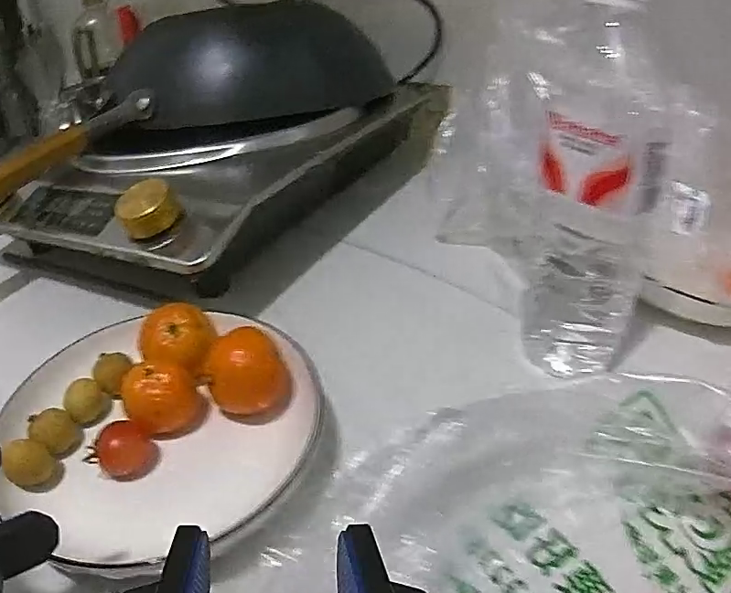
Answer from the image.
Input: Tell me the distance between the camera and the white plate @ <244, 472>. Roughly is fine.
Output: 10 inches
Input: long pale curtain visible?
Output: no
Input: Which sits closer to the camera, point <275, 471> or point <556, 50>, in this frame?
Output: point <275, 471>
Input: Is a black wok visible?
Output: yes
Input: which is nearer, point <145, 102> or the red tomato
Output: the red tomato
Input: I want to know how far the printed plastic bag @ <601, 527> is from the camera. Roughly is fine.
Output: 9 inches
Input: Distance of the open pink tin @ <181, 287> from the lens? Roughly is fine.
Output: I can't find the open pink tin in this picture.
